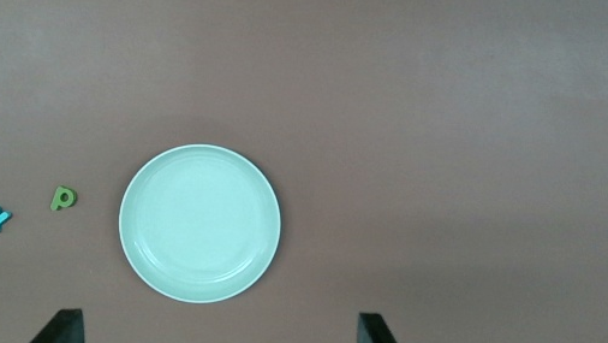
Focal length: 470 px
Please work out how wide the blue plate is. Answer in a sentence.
To fit around the blue plate, the fingers should spread 0.199 metres.

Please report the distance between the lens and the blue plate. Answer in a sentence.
The range from the camera to the blue plate is 0.595 metres.

